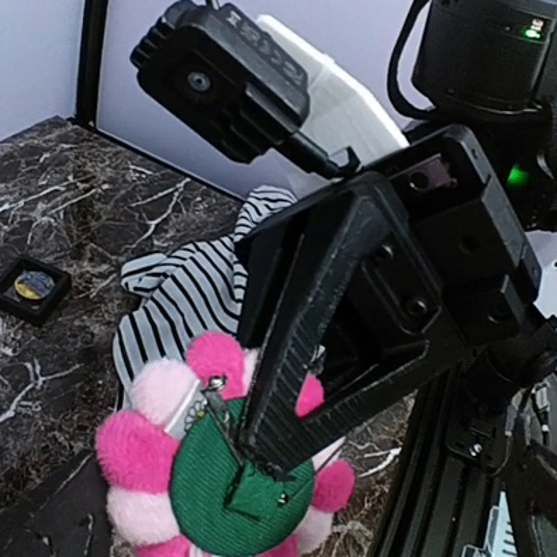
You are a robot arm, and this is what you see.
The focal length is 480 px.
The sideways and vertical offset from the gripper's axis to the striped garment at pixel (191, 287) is 106 millimeters to the left and 165 millimeters down.
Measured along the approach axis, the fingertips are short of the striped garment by 352 millimeters.
